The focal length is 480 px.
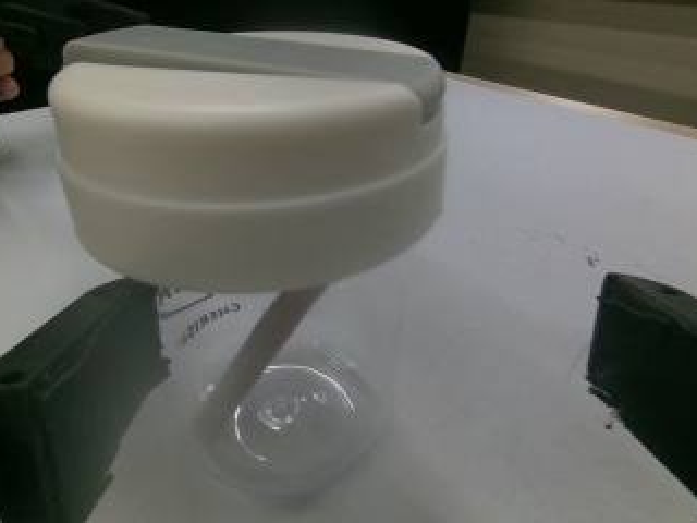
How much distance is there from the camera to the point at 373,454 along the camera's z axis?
15.4 centimetres

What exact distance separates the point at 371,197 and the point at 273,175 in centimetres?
1.7

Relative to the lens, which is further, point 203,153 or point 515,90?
point 515,90

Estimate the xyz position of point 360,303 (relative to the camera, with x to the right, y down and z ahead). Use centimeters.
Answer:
(0.5, 1.9, 21.7)

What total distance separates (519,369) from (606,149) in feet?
0.883

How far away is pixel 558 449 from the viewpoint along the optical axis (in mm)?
156

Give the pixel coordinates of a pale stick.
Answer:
(258,354)

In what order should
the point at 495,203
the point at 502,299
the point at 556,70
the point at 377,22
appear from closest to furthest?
the point at 502,299 < the point at 495,203 < the point at 377,22 < the point at 556,70

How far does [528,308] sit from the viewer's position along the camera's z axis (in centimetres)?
21.5

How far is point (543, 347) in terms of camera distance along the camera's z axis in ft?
0.637

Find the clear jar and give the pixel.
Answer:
(292, 327)

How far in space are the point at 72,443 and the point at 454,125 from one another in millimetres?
411

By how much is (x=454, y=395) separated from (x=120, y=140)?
0.469ft

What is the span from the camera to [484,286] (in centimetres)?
22.8

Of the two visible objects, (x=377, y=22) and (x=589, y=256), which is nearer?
(x=589, y=256)

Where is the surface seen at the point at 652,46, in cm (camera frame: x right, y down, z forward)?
(80.4, -56.9, 127.2)

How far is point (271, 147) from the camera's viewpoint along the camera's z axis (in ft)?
0.225

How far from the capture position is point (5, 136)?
0.394 metres

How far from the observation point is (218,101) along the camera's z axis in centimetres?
7.0
